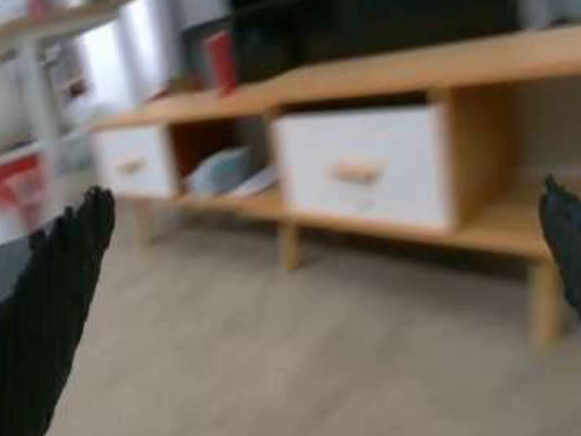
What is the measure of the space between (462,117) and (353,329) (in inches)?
15.57

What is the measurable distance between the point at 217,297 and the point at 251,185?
0.255 metres

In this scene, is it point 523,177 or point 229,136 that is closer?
point 523,177

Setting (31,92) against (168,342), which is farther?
(31,92)

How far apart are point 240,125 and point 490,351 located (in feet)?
3.099

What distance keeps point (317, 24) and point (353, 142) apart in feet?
1.545

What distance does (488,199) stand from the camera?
1.042 meters

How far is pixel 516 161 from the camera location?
1115mm

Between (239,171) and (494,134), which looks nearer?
(494,134)

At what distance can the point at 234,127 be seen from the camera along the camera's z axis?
165.1 centimetres

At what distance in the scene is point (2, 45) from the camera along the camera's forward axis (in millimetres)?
2263

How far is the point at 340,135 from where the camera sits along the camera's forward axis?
3.636 ft

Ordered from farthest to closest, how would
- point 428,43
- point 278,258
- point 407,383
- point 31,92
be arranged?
point 31,92 > point 278,258 > point 428,43 > point 407,383

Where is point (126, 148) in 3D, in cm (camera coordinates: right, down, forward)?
(-54.7, -17.6, 173.9)

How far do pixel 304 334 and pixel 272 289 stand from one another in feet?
0.777

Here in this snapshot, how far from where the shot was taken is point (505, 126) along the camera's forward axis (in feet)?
3.512

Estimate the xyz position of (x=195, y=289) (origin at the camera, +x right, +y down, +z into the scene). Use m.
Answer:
(-0.269, 0.151, 1.487)

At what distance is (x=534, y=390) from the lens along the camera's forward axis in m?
0.833

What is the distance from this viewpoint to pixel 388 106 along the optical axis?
101.8 cm

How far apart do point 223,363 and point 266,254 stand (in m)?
0.465

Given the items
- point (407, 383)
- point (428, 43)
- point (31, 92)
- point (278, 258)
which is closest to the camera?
point (407, 383)

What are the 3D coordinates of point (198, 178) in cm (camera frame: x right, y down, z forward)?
(-27.3, -9.0, 155.8)

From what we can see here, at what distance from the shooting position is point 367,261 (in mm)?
1354
